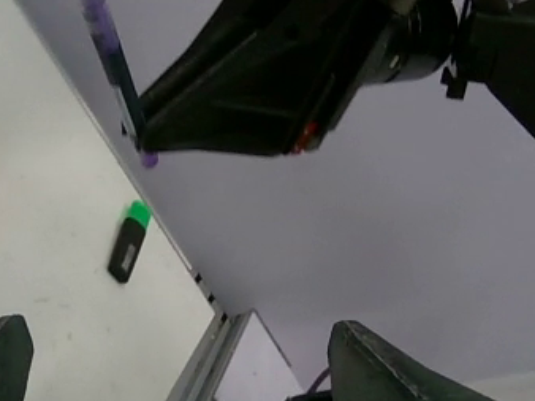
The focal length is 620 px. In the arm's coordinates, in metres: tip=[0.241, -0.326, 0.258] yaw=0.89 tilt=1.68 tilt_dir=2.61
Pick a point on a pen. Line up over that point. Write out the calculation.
Pen: pixel (92, 3)
Going straight down, the gripper lands: left of the picture
Error right in the picture: about -0.054 m (as if seen from straight overhead; perspective puts the point's pixel right of the landing spot)
Error up in the picture: about 0.104 m
Picture right, in the arm's axes = (cos(yaw), sin(yaw)) = (cos(0.89), sin(0.89)) = (0.629, 0.777)
Picture up, in the arm's axes = (-sin(yaw), cos(yaw)) = (-0.777, 0.629)
Move = error right * picture right + error up * picture up = -0.054 * (0.629, 0.777) + 0.104 * (-0.777, 0.629) = (-0.115, 0.023) m
Target = tip + move = (0.241, -0.326) + (-0.115, 0.023) = (0.126, -0.303) m
Distance to move = sqrt((-0.115)^2 + 0.023^2) = 0.117 m
Lined up before moving (within 0.02 m)? 0.117 >= 0.02, so no
